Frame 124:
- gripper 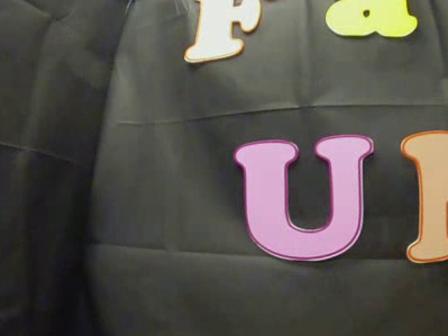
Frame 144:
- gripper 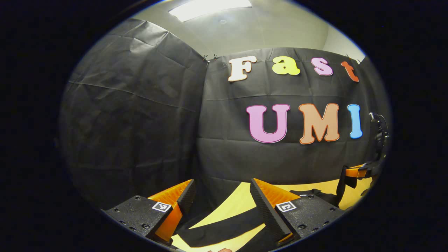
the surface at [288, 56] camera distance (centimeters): 65.7
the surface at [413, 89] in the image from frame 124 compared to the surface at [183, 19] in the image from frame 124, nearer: surface at [413, 89] in the image from frame 124
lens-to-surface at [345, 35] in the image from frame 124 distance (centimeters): 78.2
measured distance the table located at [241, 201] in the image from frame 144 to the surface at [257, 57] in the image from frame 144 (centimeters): 124.3
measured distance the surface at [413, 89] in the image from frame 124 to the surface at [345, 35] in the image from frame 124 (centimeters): 23.6
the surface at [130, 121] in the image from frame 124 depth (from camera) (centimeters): 99.4
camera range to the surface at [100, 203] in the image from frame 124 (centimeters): 95.0
